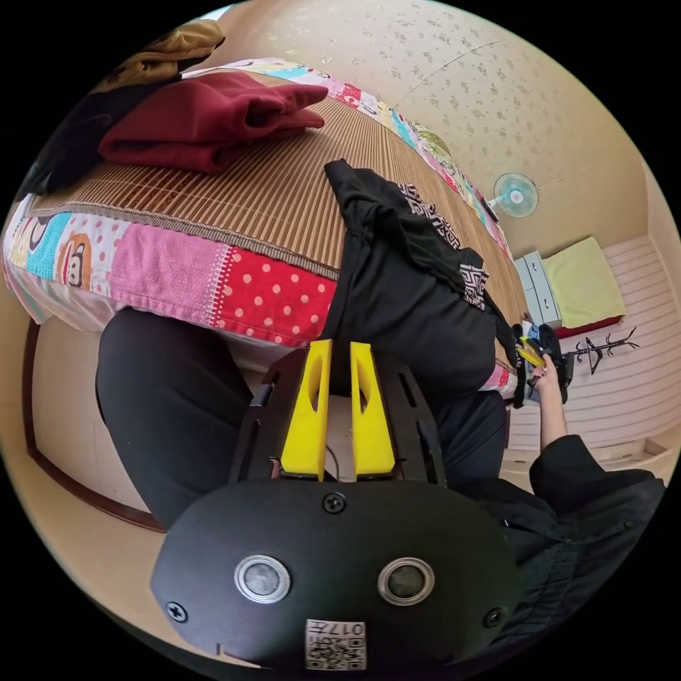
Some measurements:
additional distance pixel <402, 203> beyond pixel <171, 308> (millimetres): 197
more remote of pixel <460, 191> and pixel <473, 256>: pixel <460, 191>
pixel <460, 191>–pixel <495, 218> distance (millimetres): 862
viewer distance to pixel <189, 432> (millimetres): 136
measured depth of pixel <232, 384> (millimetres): 213
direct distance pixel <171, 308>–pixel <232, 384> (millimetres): 114
